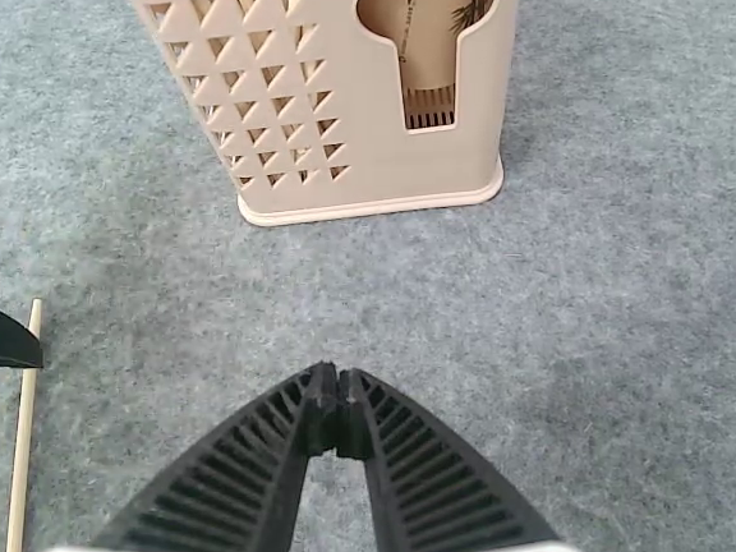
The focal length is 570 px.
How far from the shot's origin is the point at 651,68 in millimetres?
334

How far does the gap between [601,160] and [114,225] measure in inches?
10.59

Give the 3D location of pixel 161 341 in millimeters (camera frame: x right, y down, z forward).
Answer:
(-101, 32, 287)

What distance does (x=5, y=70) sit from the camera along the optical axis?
41.6cm

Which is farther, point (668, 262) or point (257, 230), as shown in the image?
point (257, 230)

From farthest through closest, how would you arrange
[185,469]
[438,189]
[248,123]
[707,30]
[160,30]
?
[707,30]
[438,189]
[248,123]
[160,30]
[185,469]

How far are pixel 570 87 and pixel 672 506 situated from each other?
0.230 meters

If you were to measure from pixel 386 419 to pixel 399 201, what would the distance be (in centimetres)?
20.2

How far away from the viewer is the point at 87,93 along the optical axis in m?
0.391

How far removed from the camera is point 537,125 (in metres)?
0.324

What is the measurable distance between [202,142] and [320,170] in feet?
0.361

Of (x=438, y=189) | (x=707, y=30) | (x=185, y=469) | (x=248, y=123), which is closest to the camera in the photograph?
(x=185, y=469)

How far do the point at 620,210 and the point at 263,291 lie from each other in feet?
0.605

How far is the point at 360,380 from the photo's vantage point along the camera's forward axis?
0.422ft

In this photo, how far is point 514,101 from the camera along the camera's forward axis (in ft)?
1.101

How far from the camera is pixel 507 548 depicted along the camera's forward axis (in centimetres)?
7.9

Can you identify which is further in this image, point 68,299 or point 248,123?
point 68,299

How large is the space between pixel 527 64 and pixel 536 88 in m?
0.021

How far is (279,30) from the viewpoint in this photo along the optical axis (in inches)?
8.42

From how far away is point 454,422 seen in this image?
24.7 cm

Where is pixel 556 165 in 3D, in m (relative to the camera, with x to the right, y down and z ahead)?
(0.101, -0.059, 0.308)

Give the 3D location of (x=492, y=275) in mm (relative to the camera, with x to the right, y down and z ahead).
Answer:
(61, 0, 280)
